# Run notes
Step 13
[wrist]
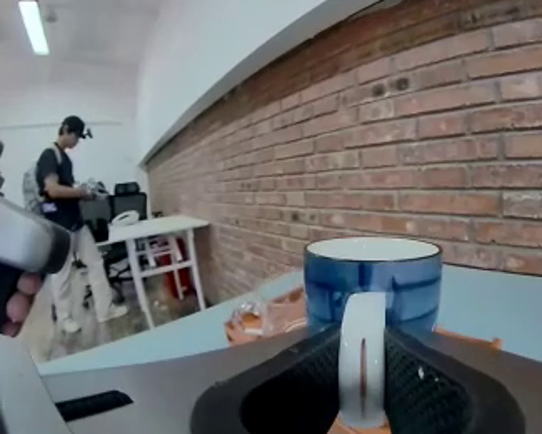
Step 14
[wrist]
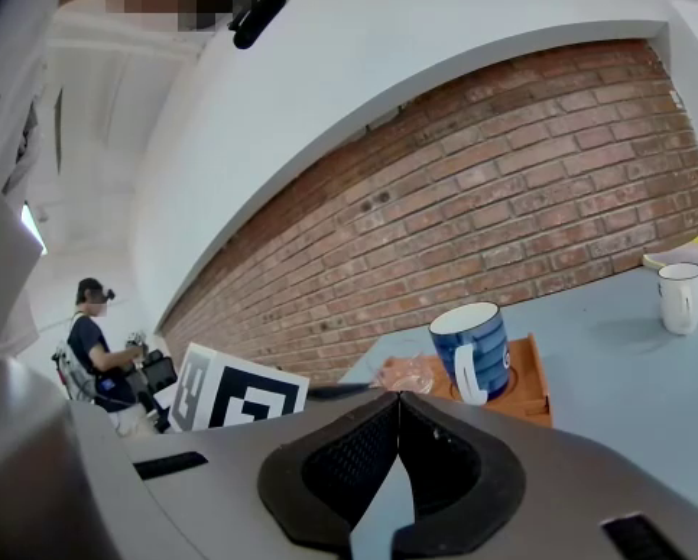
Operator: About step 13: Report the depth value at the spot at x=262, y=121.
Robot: About 101.7 cm.
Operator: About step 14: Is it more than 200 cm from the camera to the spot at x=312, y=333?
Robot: no
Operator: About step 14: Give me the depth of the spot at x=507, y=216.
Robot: Roughly 47.1 cm.
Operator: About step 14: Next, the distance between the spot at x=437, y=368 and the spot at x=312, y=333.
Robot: roughly 78.1 cm
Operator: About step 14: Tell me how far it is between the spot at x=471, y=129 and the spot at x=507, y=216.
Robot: Somewhere around 26.3 cm.
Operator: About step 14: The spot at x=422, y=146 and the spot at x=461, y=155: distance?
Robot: 11.7 cm or so.
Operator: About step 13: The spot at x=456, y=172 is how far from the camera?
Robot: Somewhere near 41.9 cm.
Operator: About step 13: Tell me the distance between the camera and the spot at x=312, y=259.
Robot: 12.2 cm from the camera.
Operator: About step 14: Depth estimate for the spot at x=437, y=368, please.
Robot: 25.9 cm or so.
